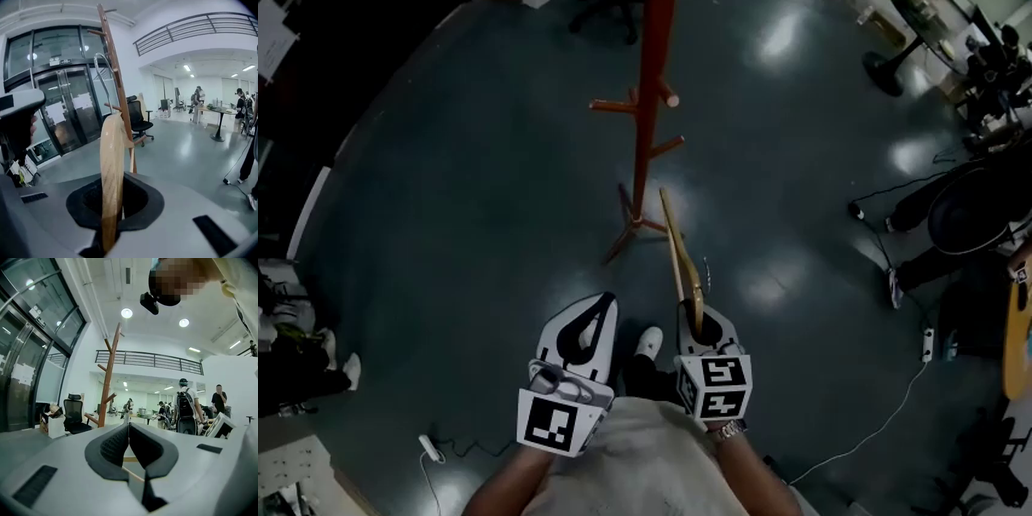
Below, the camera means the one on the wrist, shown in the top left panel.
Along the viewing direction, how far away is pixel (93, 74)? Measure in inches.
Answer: ~93.6 inches.
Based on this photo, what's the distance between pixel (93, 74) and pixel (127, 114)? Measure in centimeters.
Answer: ~300.8 centimeters.
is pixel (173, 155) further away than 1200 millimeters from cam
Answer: Yes.
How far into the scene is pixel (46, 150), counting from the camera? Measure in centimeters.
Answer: ~169.1 centimeters.
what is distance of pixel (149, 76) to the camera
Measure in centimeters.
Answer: ~393.1 centimeters.
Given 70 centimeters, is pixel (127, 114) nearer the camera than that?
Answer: Yes.
